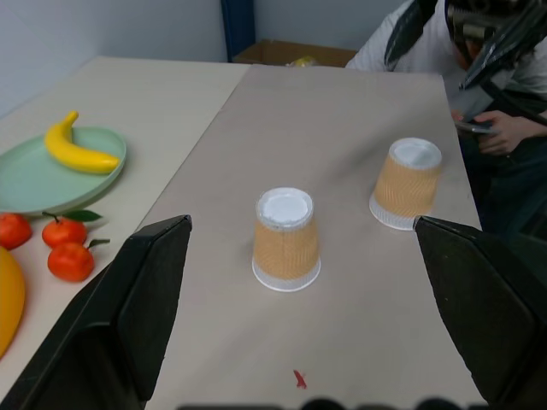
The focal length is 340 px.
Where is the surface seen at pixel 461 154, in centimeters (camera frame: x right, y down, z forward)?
(26.6, -7.5, 47.4)

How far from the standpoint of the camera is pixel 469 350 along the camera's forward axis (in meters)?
0.075

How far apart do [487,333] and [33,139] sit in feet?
2.101

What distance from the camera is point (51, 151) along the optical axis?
0.478 m

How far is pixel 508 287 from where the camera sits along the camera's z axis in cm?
6.3

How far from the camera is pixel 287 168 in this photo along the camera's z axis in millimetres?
470

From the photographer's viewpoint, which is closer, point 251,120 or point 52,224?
point 52,224

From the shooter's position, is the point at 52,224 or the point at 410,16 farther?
the point at 52,224

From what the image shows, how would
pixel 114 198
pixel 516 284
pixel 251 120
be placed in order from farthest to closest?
pixel 251 120
pixel 114 198
pixel 516 284

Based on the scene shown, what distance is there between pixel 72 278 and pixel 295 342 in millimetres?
231

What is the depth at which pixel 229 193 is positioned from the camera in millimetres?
439

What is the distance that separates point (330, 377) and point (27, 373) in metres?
0.255

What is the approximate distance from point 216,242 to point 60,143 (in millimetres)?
293

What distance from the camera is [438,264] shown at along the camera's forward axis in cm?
8.8

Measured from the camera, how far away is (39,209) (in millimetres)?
397

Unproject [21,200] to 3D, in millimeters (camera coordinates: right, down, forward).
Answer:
(-331, -9, 439)

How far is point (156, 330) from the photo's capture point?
2.92 inches

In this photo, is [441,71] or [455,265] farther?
[441,71]

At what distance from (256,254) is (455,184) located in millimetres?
279

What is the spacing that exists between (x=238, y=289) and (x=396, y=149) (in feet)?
0.714

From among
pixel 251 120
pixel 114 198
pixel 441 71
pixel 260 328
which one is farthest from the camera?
pixel 441 71

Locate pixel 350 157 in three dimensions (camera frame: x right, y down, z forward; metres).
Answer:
(0.110, -0.070, 0.480)

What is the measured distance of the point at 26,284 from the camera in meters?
0.348
